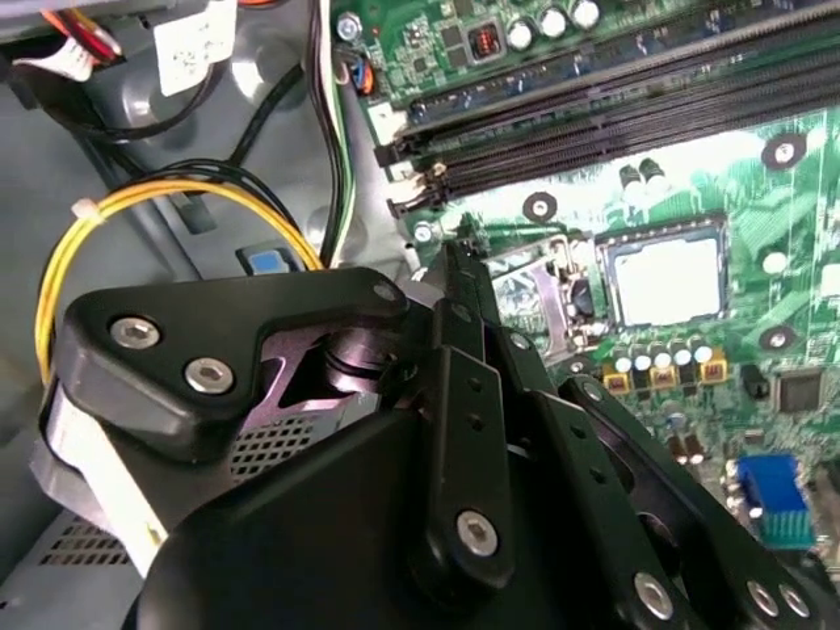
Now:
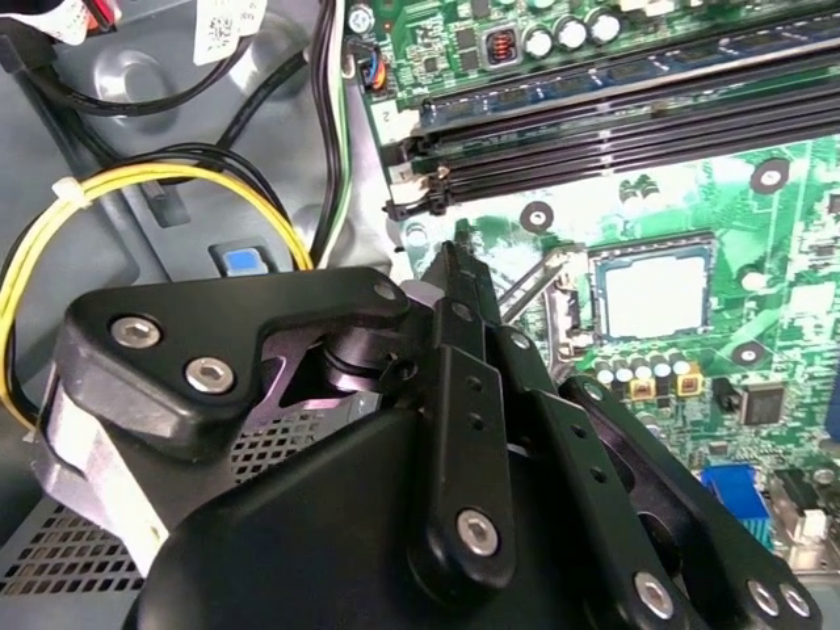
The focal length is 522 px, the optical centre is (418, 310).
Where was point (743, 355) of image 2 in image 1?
[772, 339]
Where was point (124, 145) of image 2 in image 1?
[153, 160]
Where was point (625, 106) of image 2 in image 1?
[618, 91]
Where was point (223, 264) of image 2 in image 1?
[249, 266]
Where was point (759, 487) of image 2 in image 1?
[803, 478]
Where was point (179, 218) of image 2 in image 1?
[207, 225]
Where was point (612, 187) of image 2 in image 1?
[613, 172]
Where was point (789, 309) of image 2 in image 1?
[819, 290]
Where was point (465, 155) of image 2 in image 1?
[461, 150]
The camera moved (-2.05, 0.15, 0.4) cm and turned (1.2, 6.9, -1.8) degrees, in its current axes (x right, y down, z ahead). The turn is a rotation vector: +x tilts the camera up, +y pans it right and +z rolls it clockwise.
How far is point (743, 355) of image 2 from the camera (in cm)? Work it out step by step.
Same point in image 1: (772, 339)
Lens distortion: small
Without the rotation = (772, 339) rotated by (-1.2, -6.9, 1.8) degrees = (686, 357)
Parallax in x = 686 - 743 = -57 px
Pixels from centre = 686 - 418 = 268 px
Depth = (focal length * move right - pixels from centre * move ahead) / parallax = (522 * (-2.05) - 268 * 0.4) / (-57) = (-1070.1 - 107.2) / (-57) = -1177.3 / (-57) = 20.7 cm
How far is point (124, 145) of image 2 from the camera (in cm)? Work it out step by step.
Same point in image 1: (153, 160)
Lens distortion: small
Without the rotation = (153, 160) rotated by (-1.2, -6.9, 1.8) degrees = (76, 152)
Parallax in x = 76 - 124 = -48 px
Pixels from centre = 76 - 418 = -342 px
Depth = (focal length * move right - pixels from centre * move ahead) / parallax = (522 * (-2.05) - (-342) * 0.4) / (-48) = (-1070.1 - (-136.8)) / (-48) = -933.3 / (-48) = 19.4 cm
